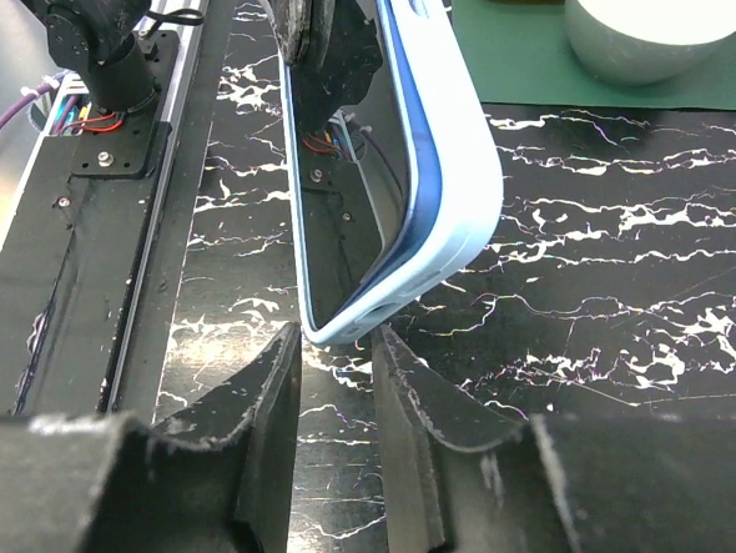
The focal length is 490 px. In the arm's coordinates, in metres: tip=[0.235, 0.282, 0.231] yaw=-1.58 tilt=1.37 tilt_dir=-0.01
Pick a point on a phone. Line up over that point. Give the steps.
Phone: pixel (382, 231)
Where the gripper would land: (335, 334)
Offset right in the image ≈ 0.009 m
Offset up in the image ≈ -0.006 m (measured in the arm's xy plane; from this camera angle, the point appears above the landing spot)
Image right, in the arm's axes = (cos(yaw), sin(yaw)) = (cos(-1.58), sin(-1.58)) = (-0.009, -1.000)
Image up, in the arm's axes = (-sin(yaw), cos(yaw)) = (1.000, -0.009)
Move = offset right × image right + offset up × image up = 0.009 × (-0.009, -1.000) + (-0.006) × (1.000, -0.009) = (-0.006, -0.009) m
New position = tip + move = (0.235, 0.282) + (-0.006, -0.009) = (0.229, 0.273) m
Length of the move = √((-0.006)² + (-0.009)²) = 0.011 m
Lined up before the move (within 0.02 m)? 0.011 < 0.02, so yes
